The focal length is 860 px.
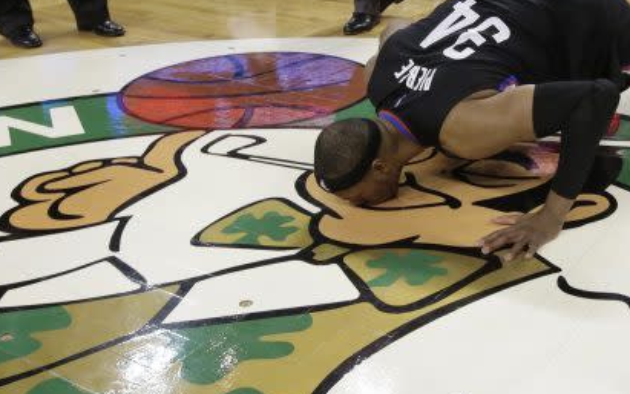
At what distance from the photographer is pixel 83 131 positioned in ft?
7.78

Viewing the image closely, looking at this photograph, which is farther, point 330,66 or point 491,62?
point 330,66

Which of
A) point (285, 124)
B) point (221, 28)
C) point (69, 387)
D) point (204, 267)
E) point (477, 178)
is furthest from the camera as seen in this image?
point (221, 28)

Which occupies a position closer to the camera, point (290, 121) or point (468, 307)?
point (468, 307)

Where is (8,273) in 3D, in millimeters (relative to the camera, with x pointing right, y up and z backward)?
(-584, -146, -1627)

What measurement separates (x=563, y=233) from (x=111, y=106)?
1448 millimetres

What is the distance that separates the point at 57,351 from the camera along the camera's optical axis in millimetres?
1378

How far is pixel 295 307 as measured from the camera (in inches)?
58.2

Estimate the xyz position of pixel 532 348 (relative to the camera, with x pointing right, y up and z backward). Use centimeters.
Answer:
(34, -24, -133)

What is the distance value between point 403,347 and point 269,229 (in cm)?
51

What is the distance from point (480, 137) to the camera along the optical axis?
165cm

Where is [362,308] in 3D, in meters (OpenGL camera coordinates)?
(0.08, -0.19, -1.46)

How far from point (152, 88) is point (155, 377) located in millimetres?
1574

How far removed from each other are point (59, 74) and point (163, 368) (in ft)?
5.98

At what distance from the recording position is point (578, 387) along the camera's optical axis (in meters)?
1.24

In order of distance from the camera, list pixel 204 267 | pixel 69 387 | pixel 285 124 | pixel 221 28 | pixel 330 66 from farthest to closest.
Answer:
pixel 221 28 > pixel 330 66 > pixel 285 124 > pixel 204 267 > pixel 69 387

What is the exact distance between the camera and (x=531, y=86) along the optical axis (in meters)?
1.61

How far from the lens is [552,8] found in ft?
6.16

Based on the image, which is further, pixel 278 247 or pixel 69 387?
pixel 278 247

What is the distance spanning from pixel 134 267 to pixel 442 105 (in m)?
0.68

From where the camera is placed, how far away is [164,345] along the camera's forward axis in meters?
1.38

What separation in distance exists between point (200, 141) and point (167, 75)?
66cm

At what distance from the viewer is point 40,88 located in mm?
2754
